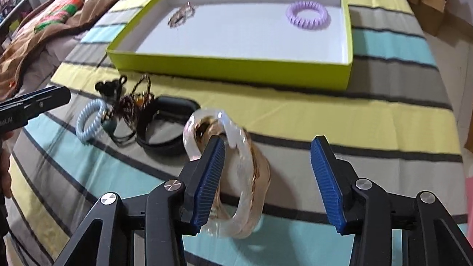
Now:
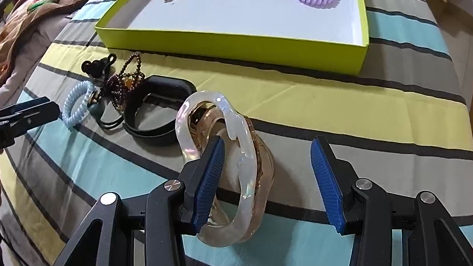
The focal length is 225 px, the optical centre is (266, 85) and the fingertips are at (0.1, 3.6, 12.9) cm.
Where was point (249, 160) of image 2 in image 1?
[246, 162]
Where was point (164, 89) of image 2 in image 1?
[171, 107]
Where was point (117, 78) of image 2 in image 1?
[129, 98]
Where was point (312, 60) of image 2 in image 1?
[304, 78]
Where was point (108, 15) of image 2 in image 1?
[118, 39]
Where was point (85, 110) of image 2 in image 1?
[98, 126]
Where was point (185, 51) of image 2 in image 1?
[190, 73]
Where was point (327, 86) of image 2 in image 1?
[317, 101]
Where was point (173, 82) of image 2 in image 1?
[180, 101]
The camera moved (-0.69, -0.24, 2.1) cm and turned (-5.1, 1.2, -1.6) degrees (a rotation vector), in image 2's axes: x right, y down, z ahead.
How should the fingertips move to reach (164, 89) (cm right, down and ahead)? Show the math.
Same point in image 1: (171, 107)
Lens distortion: small
Without the rotation = (171, 107) rotated by (5.1, -1.2, 1.6) degrees = (166, 84)
Parallax in y = 84 - 89 = -5 px, too small to triangulate
Depth ≈ 16.2 cm
Right of the camera ≈ -7.9 cm
Down from the camera ≈ 0.3 cm
From the fingertips = (right, down, depth) - fingertips = (-7.9, 0.3, 16.2) - (0.1, 3.6, 12.9) = (-8.0, -3.3, 3.3) cm
Between the fingers? no
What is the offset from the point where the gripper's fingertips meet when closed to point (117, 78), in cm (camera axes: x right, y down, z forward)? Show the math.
Same point in image 1: (129, 98)
Lens distortion: too large to triangulate
Depth ≈ 16.8 cm
Right of the camera ≈ -13.2 cm
Down from the camera ≈ -0.6 cm
From the fingertips = (right, down, depth) - fingertips = (-13.2, -0.6, 16.8) - (0.1, 3.6, 12.9) = (-13.3, -4.2, 3.9) cm
Between the fingers? no
